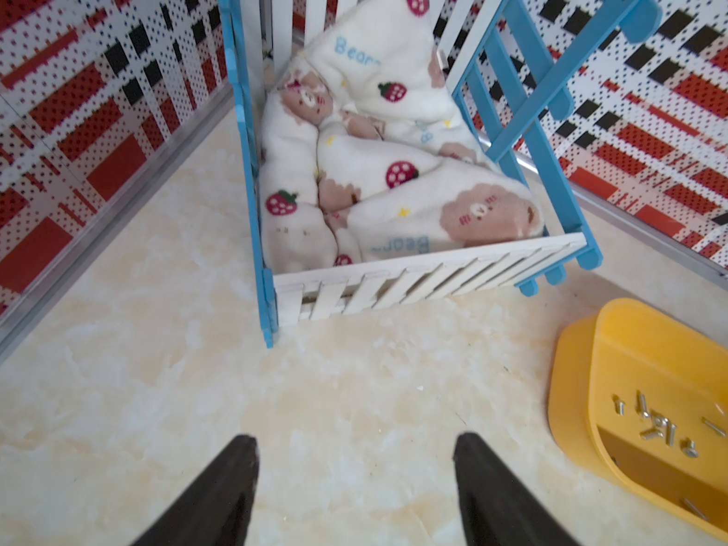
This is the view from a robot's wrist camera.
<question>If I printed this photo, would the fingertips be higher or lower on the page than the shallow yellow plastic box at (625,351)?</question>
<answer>Lower</answer>
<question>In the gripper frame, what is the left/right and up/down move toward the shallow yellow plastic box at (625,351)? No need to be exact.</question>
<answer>Right: 31 cm, down: 15 cm</answer>
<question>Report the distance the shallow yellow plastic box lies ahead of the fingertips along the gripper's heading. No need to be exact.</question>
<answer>Roughly 22 cm</answer>
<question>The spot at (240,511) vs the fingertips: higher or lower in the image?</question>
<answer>Lower</answer>
